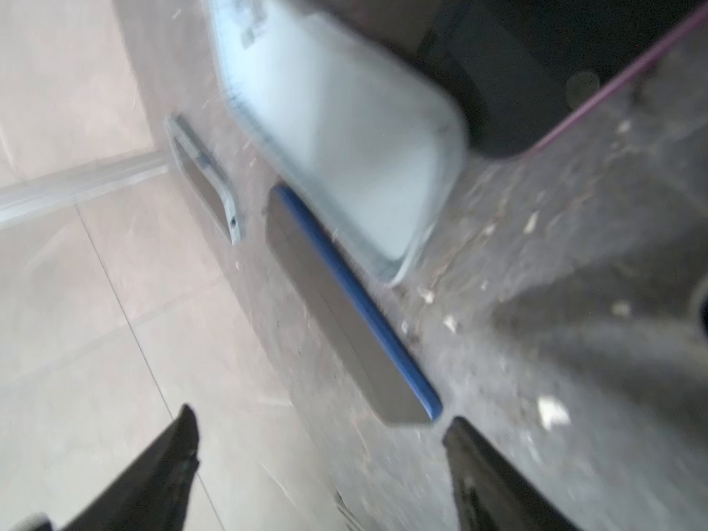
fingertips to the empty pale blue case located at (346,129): 0.102 m.
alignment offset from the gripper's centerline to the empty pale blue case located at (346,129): Right 0.011 m / up 0.071 m.
